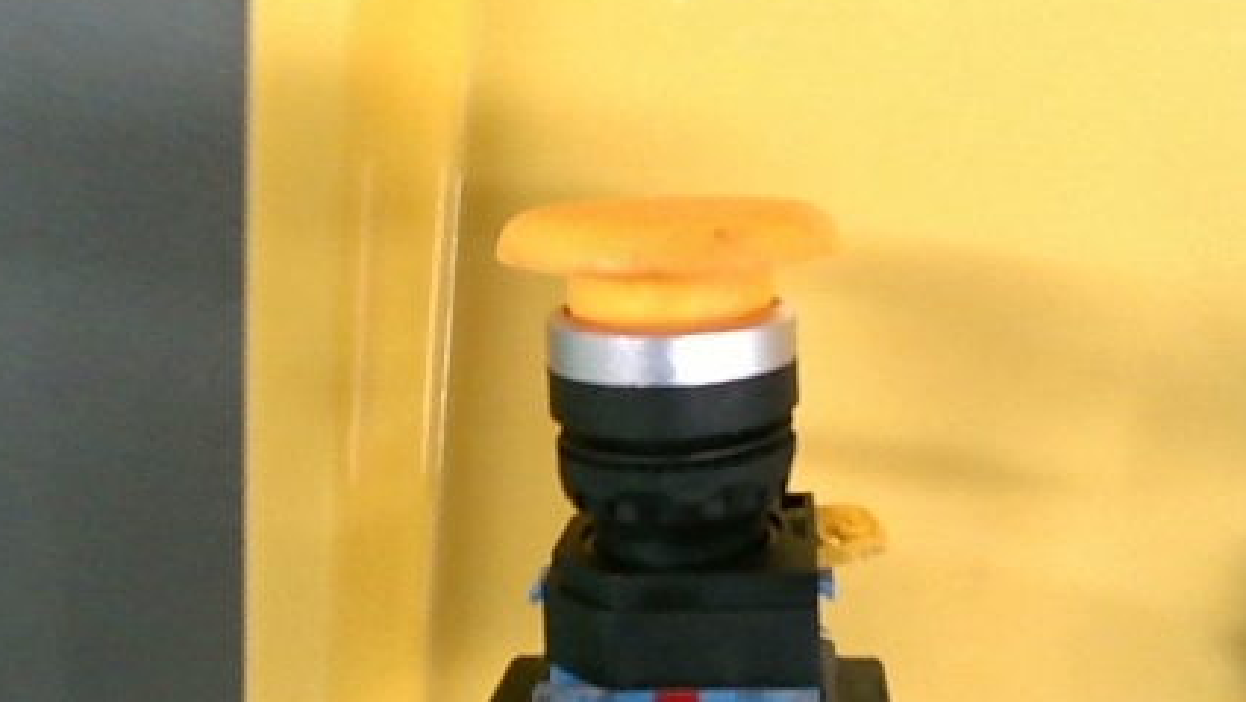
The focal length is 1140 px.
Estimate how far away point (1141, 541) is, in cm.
22.1
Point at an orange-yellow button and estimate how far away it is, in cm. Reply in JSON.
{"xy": [689, 259], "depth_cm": 12.9}
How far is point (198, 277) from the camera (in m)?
0.205
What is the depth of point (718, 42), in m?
0.188
